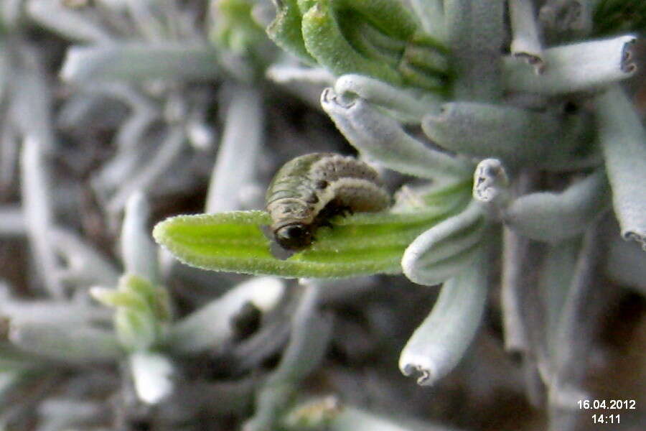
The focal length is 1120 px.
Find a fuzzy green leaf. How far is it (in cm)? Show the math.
Position in the image: (316, 260)
Opposite edges: (159, 243), (463, 204)
Span in the image = sqrt((463 - 159)^2 + (243 - 204)^2) = 306 px
Real span ≈ 1.4 cm
Distance from the camera = focal length * real span / span in the image = 1120 * 1.4 / 306 = 5.1 cm
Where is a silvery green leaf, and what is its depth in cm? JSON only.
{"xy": [139, 62], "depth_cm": 7.3}
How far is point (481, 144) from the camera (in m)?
0.05
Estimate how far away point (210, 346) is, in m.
0.07
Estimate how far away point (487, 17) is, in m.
0.05
